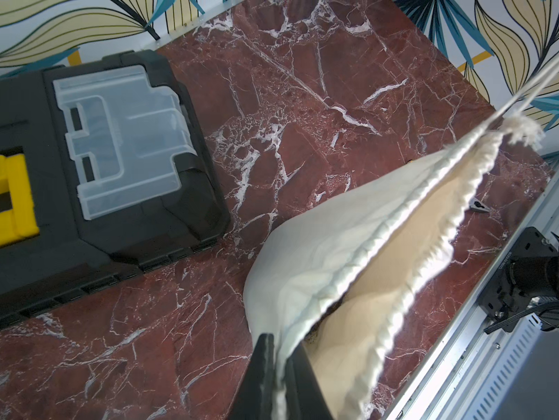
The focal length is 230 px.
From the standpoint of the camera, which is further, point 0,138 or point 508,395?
point 508,395

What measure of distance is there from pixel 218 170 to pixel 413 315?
1.354 feet

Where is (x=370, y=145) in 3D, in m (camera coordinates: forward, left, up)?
(0.470, -0.182, 0.121)

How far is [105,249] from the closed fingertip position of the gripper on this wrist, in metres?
0.19

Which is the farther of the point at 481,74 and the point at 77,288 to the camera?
the point at 481,74

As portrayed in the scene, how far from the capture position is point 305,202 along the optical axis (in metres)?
0.42

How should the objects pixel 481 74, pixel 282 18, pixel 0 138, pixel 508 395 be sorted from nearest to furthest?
pixel 0 138 < pixel 508 395 < pixel 282 18 < pixel 481 74

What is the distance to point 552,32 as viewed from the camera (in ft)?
1.48

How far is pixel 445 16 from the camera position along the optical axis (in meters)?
0.56

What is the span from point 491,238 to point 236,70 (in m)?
0.59

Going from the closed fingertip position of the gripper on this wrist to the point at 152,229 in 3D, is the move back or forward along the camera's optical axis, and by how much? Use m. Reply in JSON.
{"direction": "forward", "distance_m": 0.116}

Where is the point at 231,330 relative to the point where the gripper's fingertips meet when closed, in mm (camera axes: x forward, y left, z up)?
(266, 73, -124)

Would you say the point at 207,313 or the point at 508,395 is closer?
the point at 207,313

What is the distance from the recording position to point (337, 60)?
50.3 centimetres

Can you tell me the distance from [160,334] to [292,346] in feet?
1.13

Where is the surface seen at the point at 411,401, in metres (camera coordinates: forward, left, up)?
(0.379, -0.210, -0.286)

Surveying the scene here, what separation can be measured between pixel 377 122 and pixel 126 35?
0.50 metres

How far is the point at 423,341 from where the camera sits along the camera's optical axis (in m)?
0.40

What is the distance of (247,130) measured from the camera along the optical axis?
17.18 inches

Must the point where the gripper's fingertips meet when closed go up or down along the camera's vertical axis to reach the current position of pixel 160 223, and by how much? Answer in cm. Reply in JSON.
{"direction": "up", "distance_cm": 3.8}

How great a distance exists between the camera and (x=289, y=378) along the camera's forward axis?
7.1cm

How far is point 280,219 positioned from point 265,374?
34.1cm

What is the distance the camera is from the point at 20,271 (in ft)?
0.61

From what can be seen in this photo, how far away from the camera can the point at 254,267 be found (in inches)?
14.22

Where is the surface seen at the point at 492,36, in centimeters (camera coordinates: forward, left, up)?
(51.7, -46.6, 35.5)

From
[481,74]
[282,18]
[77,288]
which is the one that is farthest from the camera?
[481,74]

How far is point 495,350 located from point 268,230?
443mm
